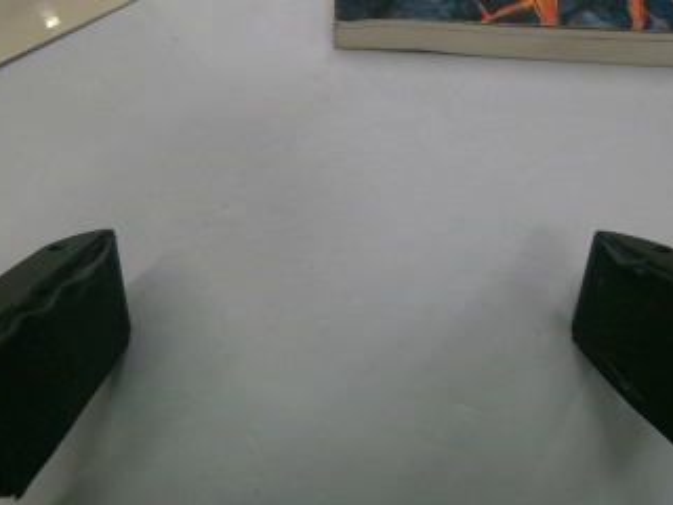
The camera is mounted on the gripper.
Prompt: How much deeper does the point at 99,167 sit in the image than the point at 528,461 in centimeters? Return JSON.
Response: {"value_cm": 2.1}

Prompt: Distance of the point at 276,188 from camera < 20 centimeters? Return JSON.
Response: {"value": true}

Prompt: Checking: how far is the point at 287,257 from my camera right now in centimeters? Return JSON.
Response: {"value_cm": 10.2}

Prompt: Judging from the image, how far is the point at 99,167 from the point at 482,434 in centimeters? Return JSON.
Response: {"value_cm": 10.5}

